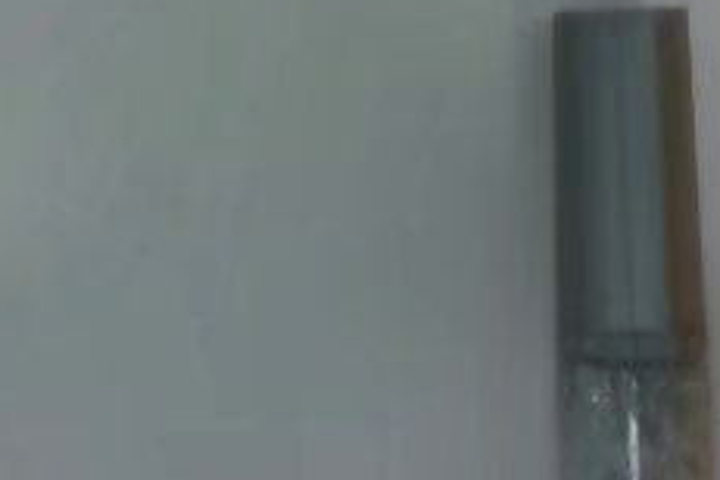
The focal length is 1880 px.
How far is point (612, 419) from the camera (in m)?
0.17
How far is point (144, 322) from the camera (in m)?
0.19
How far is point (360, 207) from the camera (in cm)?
18.5
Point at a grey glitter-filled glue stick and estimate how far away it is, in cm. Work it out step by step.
Position in the image: (624, 160)
Edges: (561, 401), (708, 395)
Apparent span = sqrt((708 - 561)^2 + (401 - 395)^2) = 147 px
Real span: about 1.3 cm
Depth = focal length * real span / apparent span = 1880 * 1.3 / 147 = 16.6 cm
